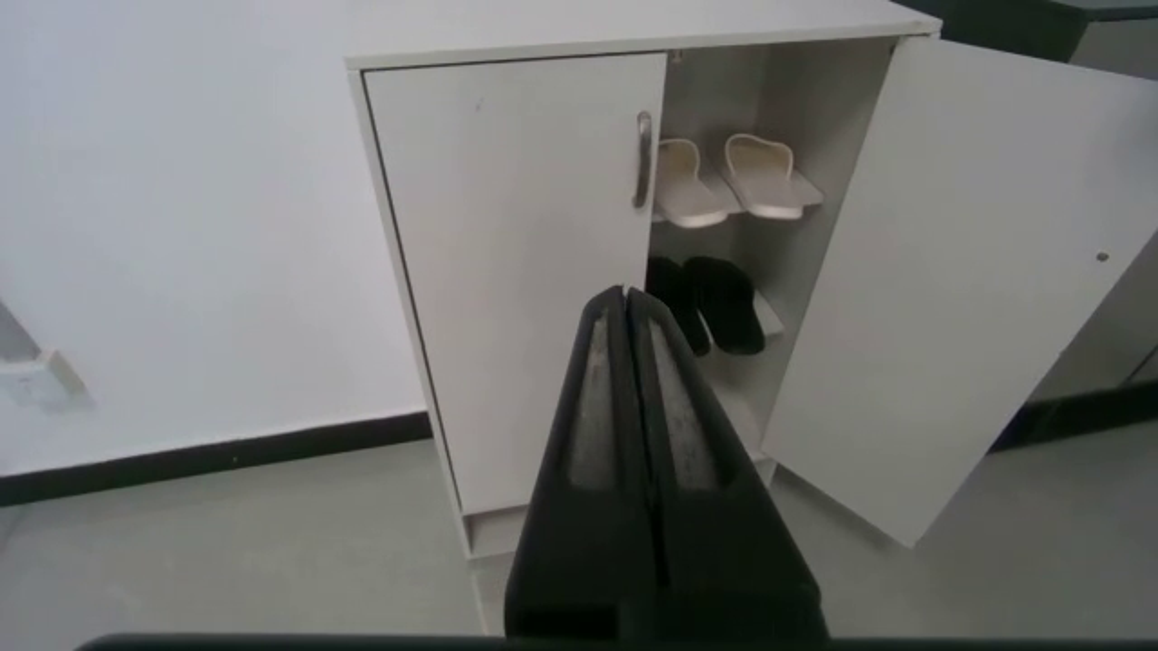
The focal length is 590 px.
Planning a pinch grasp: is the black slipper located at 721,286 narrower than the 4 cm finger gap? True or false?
False.

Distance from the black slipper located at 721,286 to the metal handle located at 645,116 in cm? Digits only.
46.7

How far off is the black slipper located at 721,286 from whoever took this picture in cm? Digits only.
98.8

